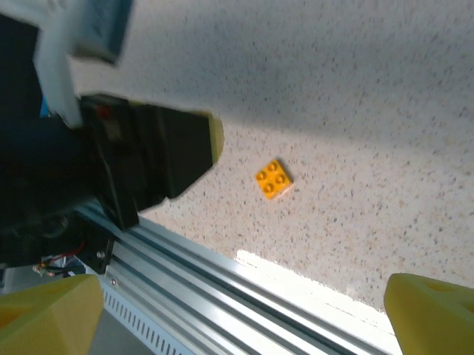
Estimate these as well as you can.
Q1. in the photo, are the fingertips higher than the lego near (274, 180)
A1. no

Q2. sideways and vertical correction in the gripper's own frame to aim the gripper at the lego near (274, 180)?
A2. right: 3.5 cm; down: 6.1 cm

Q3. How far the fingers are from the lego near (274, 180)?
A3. about 21.2 cm

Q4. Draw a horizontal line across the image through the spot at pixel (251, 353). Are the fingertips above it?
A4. yes

